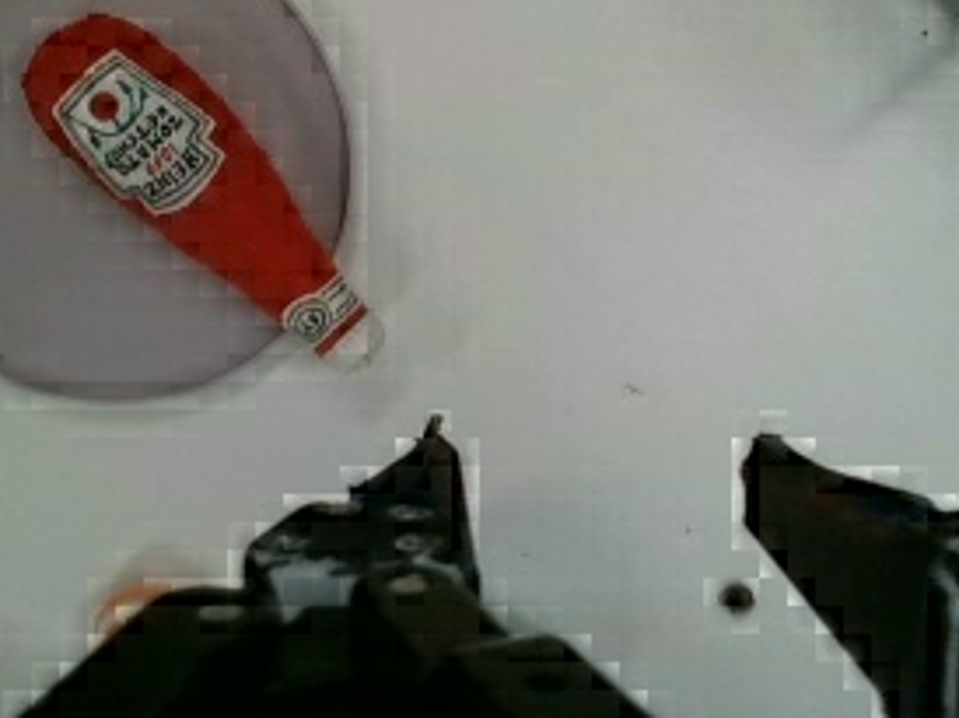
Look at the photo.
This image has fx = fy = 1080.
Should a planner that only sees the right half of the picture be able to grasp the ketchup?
no

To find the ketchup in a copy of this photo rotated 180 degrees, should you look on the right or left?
right

